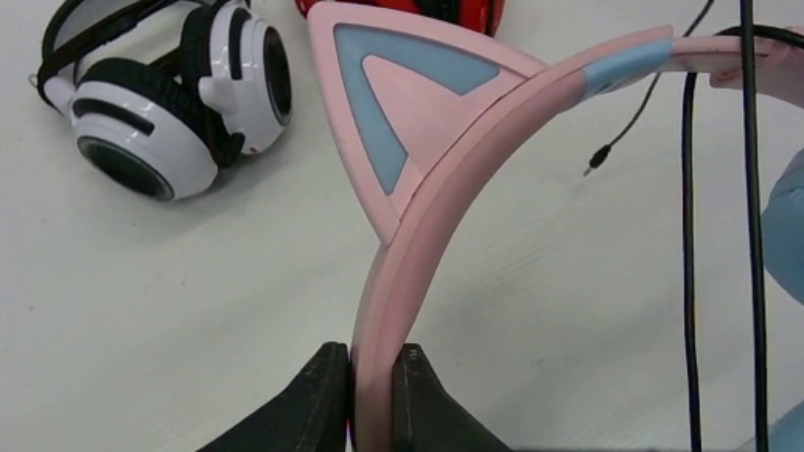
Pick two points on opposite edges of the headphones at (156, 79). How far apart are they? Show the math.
Actual span ~ 13.8 cm
Opposite edges: (75, 134), (256, 12)
Span in the image = sqrt((256 - 75)**2 + (134 - 12)**2) = 218 px
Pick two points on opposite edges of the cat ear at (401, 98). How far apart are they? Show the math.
Actual span ~ 4.2 cm
Opposite edges: (309, 16), (453, 144)
Span in the image = sqrt((453 - 309)**2 + (144 - 16)**2) = 193 px
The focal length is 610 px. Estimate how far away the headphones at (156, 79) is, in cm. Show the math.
Depth = focal length * actual span / span in the image = 610 * 13.8 / 218 = 38.6 cm
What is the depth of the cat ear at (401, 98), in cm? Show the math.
Depth = focal length * actual span / span in the image = 610 * 4.2 / 193 = 13.3 cm
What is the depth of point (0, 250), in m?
0.42
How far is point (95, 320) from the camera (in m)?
0.40
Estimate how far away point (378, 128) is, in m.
0.13
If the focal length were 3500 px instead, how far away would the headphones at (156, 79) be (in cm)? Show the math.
Depth = focal length * actual span / span in the image = 3500 * 13.8 / 218 = 221.6 cm
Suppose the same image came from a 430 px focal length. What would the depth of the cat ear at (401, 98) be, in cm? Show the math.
Depth = focal length * actual span / span in the image = 430 * 4.2 / 193 = 9.4 cm
